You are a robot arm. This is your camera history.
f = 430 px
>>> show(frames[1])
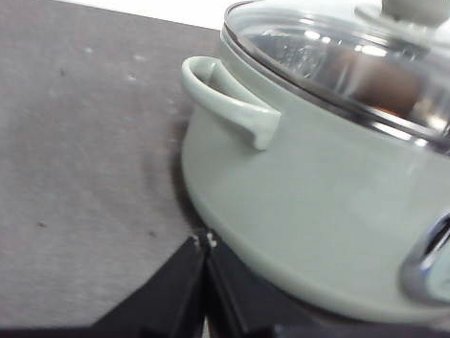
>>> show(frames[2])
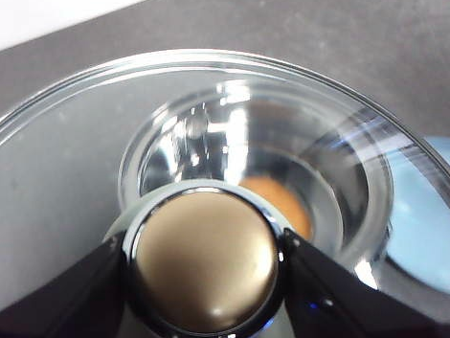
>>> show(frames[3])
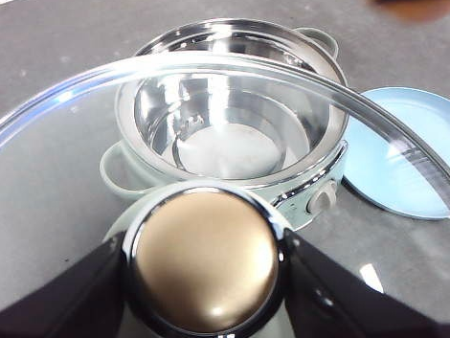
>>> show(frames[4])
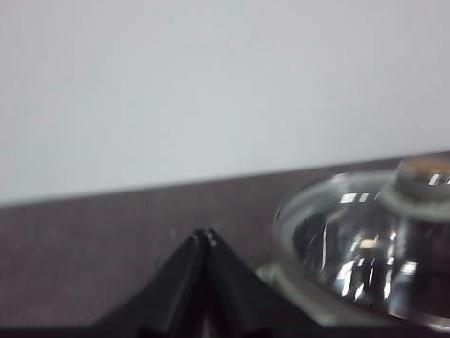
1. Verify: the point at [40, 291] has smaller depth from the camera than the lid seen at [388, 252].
nope
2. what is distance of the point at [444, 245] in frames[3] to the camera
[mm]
about 494 mm
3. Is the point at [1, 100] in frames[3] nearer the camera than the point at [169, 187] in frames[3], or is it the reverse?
the point at [169, 187] in frames[3]
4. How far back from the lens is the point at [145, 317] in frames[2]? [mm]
about 104 mm
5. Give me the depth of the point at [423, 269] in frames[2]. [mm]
about 465 mm
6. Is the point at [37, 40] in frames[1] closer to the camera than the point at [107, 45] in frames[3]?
yep
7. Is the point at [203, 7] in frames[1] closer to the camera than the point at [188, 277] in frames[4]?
nope
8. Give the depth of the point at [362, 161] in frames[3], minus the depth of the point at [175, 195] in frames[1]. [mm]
204 mm
